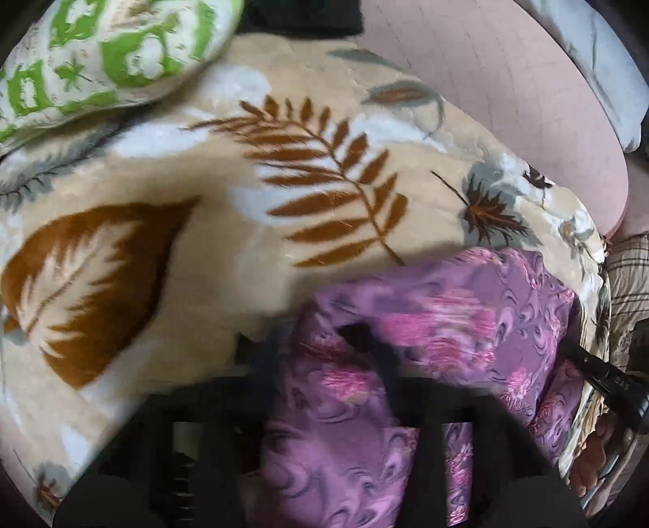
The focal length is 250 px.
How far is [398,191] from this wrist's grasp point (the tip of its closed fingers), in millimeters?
100

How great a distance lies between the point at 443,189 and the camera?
16.5 cm

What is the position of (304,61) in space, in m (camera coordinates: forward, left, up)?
(0.156, 0.014, 0.169)

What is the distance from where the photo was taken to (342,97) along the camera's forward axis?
0.551ft

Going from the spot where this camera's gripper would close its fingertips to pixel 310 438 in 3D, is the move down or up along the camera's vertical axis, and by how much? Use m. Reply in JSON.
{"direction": "down", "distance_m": 0.031}

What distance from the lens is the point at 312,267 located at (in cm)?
12.4

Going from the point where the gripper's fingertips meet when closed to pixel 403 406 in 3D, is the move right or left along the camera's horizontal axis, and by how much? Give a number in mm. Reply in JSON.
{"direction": "right", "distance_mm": 29}

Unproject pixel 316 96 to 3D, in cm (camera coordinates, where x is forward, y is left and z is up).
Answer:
(16.1, 0.4, 13.2)

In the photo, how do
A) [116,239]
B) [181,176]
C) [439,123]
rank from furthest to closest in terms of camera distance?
[439,123] → [181,176] → [116,239]

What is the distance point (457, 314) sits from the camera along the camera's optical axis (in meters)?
0.106

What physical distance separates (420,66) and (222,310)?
0.249m

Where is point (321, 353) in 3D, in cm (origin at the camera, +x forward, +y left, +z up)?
(9.3, 0.0, -3.4)

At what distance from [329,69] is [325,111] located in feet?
0.165

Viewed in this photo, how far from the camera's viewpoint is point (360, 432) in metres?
0.082

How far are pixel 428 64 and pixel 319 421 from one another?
0.900 ft

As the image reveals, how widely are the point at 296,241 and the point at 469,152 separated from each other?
0.659 feet

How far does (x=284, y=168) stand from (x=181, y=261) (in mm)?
76

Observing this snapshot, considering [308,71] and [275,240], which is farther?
[308,71]

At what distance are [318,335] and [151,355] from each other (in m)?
0.079

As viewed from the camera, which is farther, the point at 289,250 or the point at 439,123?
the point at 439,123

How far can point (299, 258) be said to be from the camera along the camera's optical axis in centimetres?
12.4

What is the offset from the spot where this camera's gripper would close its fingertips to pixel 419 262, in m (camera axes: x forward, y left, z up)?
(0.011, -0.059, 0.037)

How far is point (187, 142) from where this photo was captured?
0.400ft

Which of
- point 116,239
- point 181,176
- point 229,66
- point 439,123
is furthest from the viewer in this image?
point 439,123

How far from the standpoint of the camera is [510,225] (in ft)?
0.594

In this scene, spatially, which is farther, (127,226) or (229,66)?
(229,66)

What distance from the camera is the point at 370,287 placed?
10.6 cm
